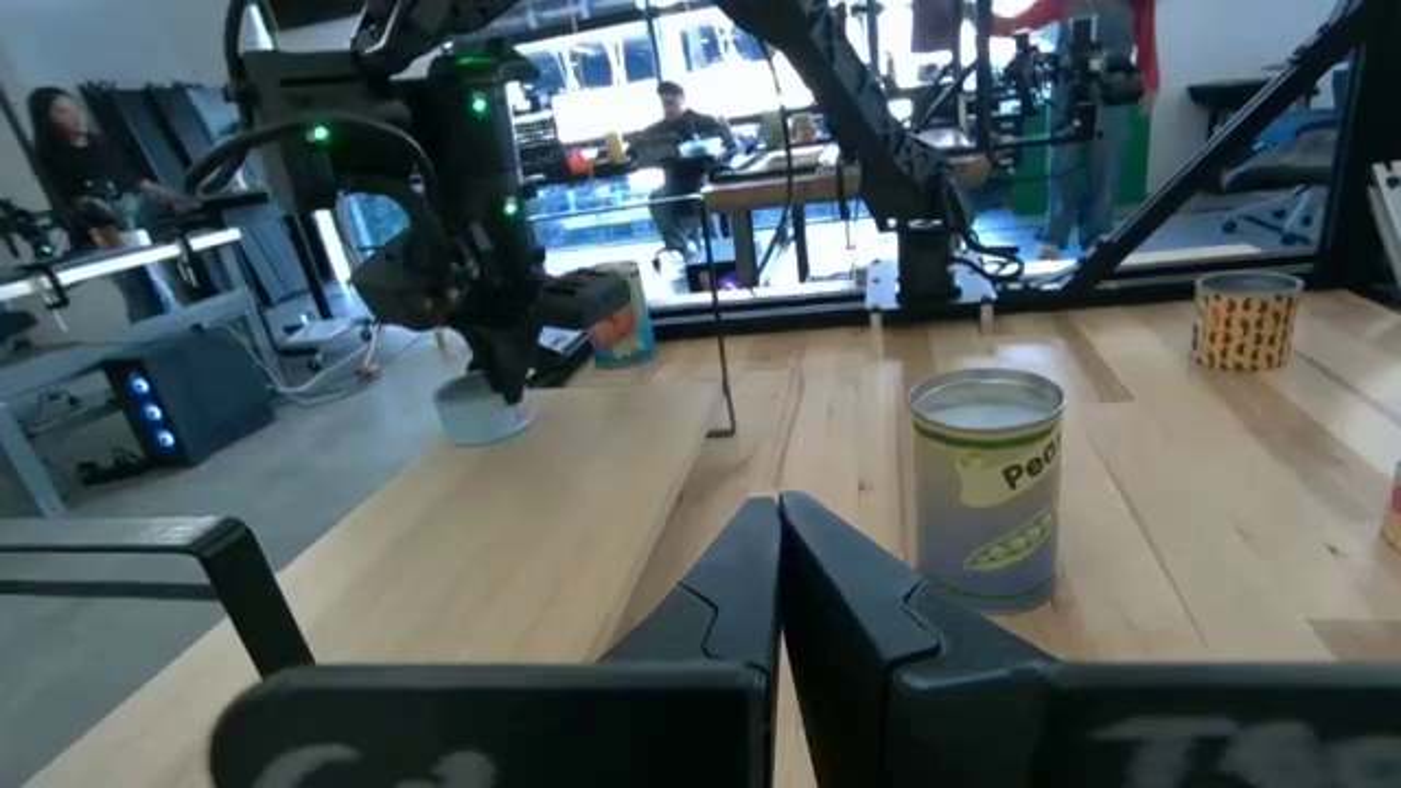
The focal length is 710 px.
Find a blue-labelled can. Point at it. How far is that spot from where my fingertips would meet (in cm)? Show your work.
Where the fingertips would meet: pixel (773, 525), depth ≈ 11.0 cm
Blue-labelled can: pixel (990, 412), depth ≈ 31.2 cm
Forward = object depth - fingertip depth = 31.2 - 11.0 = 20.2 cm
Right of the fingertips ≈ 11.5 cm
Down from the fingertips ≈ -1.4 cm
Distance = √(forward² + right² + down²) = √(20.2² + 11.5² + (-1.4)²) = 23.3 cm
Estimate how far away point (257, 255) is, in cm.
354.5
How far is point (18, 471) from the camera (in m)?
2.456
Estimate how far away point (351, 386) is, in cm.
340.8
